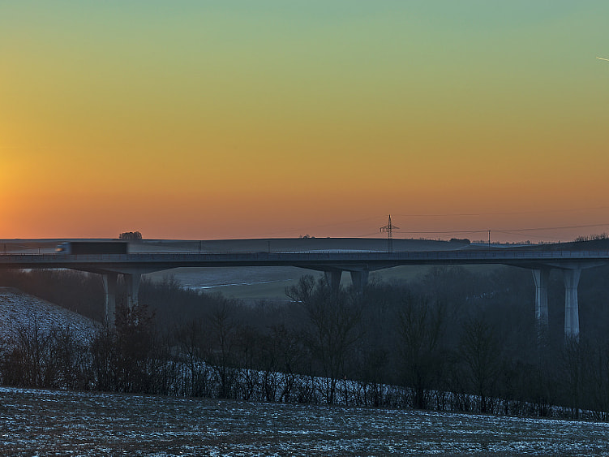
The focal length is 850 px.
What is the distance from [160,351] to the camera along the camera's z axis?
58.3 m

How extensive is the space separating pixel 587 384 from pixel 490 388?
10.1 metres

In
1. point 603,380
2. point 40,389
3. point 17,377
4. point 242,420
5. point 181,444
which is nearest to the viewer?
point 181,444

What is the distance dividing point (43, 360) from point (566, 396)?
41.4 m

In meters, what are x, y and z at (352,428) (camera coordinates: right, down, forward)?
(1.82, 7.68, 32.41)

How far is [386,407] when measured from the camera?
48922 mm

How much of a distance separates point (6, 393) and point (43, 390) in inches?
158

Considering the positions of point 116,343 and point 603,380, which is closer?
point 116,343

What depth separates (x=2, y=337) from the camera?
7725 centimetres

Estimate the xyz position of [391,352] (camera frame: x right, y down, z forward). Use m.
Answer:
(7.90, 11.35, 77.32)

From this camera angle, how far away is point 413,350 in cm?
6520

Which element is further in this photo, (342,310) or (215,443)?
(342,310)

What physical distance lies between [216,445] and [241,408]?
13.6 metres

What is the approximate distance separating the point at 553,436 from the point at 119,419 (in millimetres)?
16743

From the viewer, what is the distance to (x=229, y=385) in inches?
2242

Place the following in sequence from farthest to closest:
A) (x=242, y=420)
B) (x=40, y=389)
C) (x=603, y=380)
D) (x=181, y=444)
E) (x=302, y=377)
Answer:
(x=603, y=380), (x=302, y=377), (x=40, y=389), (x=242, y=420), (x=181, y=444)

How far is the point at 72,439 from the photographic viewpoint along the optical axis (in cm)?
2534

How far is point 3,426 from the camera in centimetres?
2739

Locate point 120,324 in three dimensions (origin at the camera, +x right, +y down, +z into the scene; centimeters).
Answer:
(-1266, 660, 5793)

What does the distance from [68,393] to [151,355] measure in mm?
16683

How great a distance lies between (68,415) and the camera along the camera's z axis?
104 feet

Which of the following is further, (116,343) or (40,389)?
(116,343)

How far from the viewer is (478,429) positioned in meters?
34.5
